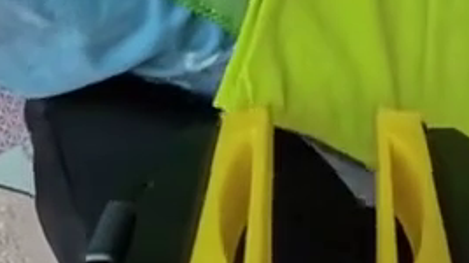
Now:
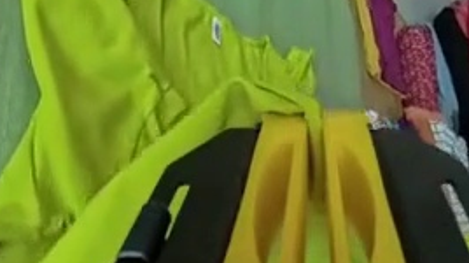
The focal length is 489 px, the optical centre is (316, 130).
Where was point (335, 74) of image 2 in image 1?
out of view
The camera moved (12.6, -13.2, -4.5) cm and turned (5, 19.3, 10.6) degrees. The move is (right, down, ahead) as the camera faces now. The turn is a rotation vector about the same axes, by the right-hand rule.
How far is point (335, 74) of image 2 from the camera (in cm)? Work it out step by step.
Match in image 1: out of view, so can't triangulate
Depth by eye ~ 112.8 cm
